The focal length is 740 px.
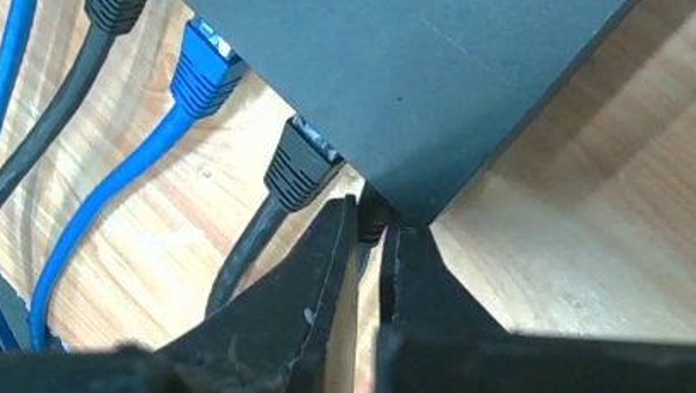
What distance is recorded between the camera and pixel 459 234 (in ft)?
0.506

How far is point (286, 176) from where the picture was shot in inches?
6.10

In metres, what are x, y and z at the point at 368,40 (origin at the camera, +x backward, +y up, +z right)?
(-0.113, 0.025, 0.003)

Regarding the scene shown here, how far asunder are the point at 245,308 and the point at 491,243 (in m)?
0.071

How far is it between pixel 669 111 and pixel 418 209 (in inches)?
1.73

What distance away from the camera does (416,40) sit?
0.109 meters

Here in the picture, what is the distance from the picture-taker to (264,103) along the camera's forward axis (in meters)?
0.171

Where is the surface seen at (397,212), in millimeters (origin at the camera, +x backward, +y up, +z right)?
(-130, -3, 9)

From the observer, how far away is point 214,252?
8.34 inches

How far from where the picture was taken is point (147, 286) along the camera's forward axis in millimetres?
244

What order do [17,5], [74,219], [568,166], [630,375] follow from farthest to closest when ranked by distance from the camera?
[74,219] → [17,5] → [568,166] → [630,375]

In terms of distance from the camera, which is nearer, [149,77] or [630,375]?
[630,375]

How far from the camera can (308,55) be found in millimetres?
121

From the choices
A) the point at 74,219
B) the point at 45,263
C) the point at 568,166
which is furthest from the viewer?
the point at 45,263

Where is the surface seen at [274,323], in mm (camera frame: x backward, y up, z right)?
(-87, -14, -8)

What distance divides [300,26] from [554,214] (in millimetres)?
59

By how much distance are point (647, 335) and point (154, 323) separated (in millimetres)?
168

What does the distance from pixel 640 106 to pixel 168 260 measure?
156 mm

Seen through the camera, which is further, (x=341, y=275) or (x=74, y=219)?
(x=74, y=219)

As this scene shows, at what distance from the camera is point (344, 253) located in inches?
4.54

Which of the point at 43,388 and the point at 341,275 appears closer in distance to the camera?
the point at 43,388

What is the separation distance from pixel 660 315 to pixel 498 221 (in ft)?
0.114

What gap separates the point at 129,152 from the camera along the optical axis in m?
0.216
